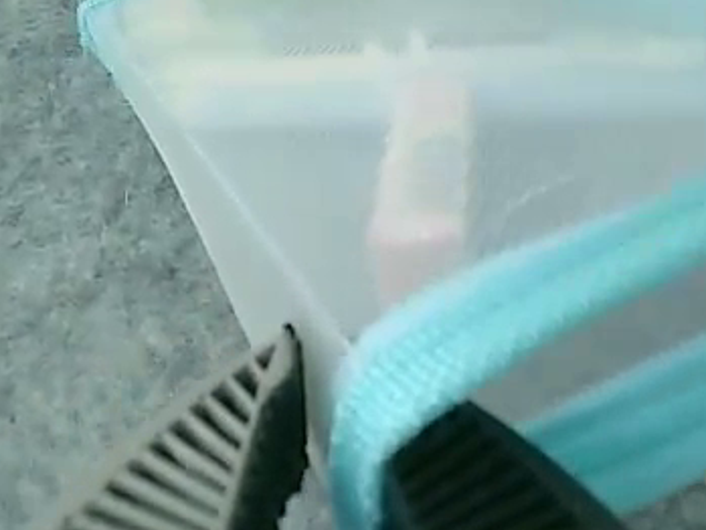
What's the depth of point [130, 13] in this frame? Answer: 264mm
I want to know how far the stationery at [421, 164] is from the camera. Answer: 211mm
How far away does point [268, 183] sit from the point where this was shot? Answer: 207mm
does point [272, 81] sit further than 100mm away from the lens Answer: yes
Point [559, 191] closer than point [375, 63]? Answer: yes
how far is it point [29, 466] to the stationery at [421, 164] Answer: 116mm
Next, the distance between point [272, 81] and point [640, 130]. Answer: 92mm
